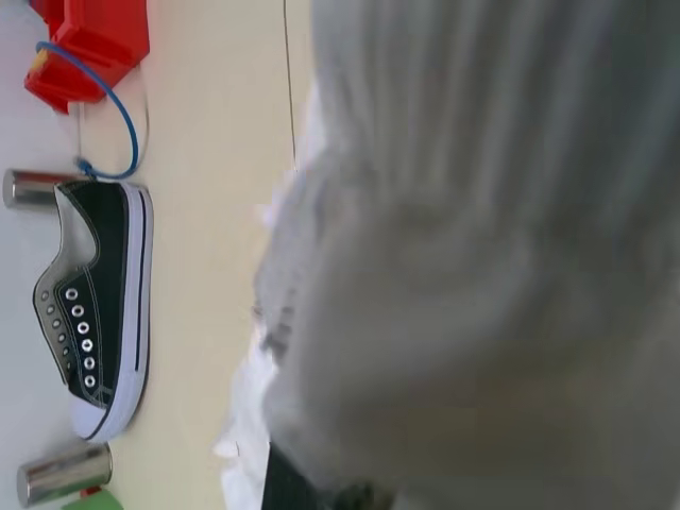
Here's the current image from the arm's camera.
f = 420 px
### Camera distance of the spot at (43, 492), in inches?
The spot at (43, 492) sits about 17.1 inches away.

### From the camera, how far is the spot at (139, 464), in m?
About 0.417 metres from the camera.

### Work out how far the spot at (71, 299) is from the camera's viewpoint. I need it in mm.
Close to 405 millimetres.

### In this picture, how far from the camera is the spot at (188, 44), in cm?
Somewhere near 37.5 centimetres.

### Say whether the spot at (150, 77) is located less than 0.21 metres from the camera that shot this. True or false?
False.

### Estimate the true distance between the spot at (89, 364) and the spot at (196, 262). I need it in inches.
Roughly 6.7 inches in a straight line.

